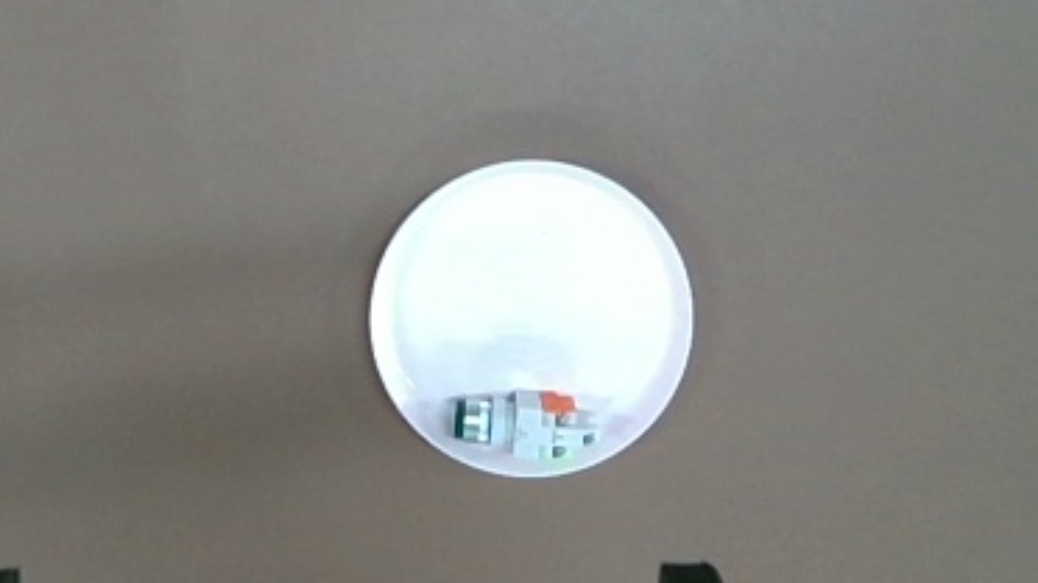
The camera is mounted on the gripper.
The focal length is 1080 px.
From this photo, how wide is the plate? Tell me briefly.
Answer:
The width of the plate is 184 millimetres.
